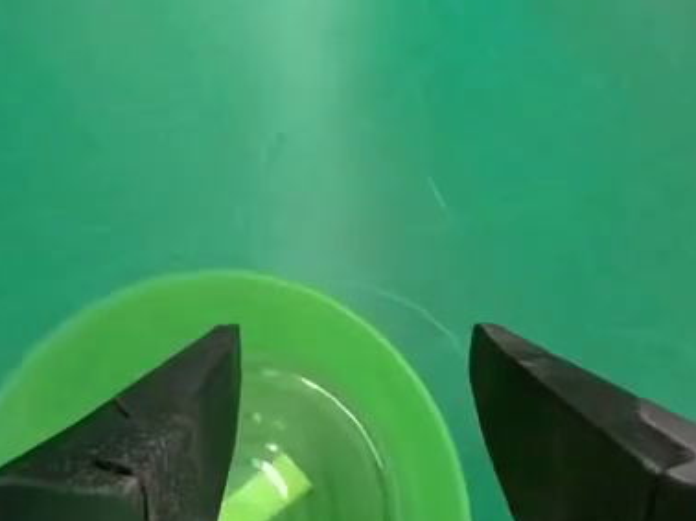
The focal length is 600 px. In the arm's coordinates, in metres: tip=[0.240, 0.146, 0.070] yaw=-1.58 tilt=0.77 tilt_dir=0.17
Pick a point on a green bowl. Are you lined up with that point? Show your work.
Green bowl: at (336, 461)
Going straight down, the gripper lands at: (399, 424)
Gap right in the image: about -0.020 m
Gap up in the image: about -0.011 m
Image right, in the arm's axes = (cos(yaw), sin(yaw)) = (cos(-1.58), sin(-1.58)) = (-0.009, -1.000)
Image up, in the arm's axes = (-sin(yaw), cos(yaw)) = (1.000, -0.009)
Move = gap right * image right + gap up * image up = -0.020 * (-0.009, -1.000) + (-0.011) * (1.000, -0.009) = (-0.011, 0.020) m
Goal = tip + move = (0.240, 0.146) + (-0.011, 0.020) = (0.229, 0.166) m
Distance to move = sqrt((-0.011)^2 + 0.020^2) = 0.023 m
Lined up (within 0.02 m)? 0.023 >= 0.02, so no
